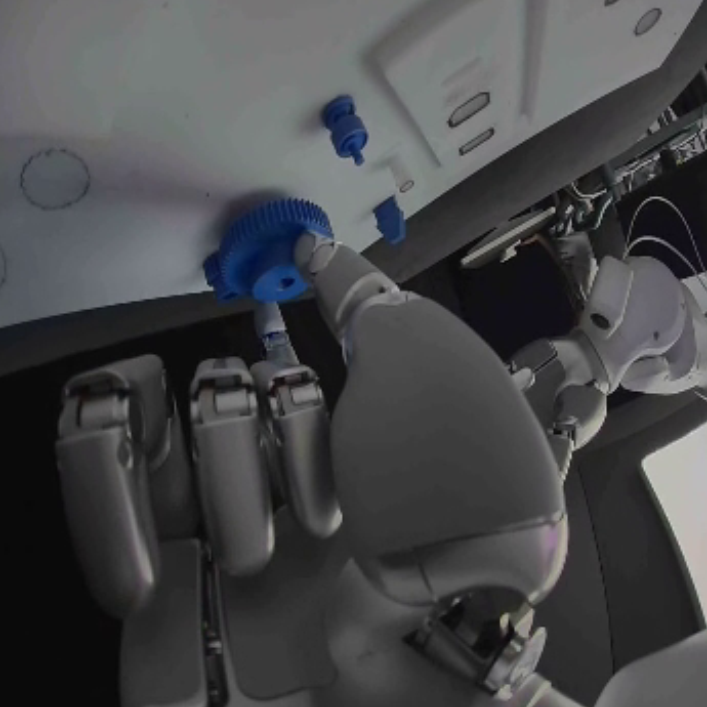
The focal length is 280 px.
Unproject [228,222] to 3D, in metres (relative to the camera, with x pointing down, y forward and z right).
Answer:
(-0.053, 0.124, -0.064)

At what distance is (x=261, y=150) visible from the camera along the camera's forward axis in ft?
0.304

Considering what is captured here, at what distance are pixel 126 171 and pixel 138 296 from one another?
91mm

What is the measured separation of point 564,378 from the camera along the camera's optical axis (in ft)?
0.649

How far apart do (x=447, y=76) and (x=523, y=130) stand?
12.4cm

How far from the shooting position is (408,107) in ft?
0.309

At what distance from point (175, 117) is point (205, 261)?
0.092 meters

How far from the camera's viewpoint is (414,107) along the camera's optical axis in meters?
0.095

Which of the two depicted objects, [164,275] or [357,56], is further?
[164,275]

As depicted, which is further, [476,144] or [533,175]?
[533,175]

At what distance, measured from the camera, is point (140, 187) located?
0.073m

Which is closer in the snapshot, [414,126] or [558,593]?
[414,126]

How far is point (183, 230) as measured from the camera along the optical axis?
0.110m

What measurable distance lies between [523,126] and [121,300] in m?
0.281

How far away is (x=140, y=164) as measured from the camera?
0.213 feet

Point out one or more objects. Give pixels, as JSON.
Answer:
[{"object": "gear", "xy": [259, 244]}]

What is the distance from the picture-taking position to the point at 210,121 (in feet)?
0.223

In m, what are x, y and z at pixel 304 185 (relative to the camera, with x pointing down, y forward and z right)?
(-0.069, 0.129, -0.025)
